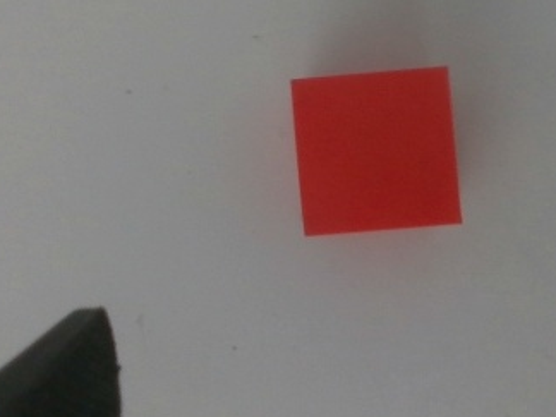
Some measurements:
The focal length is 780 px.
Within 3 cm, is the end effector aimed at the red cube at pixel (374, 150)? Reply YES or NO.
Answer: YES
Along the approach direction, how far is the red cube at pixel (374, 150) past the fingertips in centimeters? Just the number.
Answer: 12.4
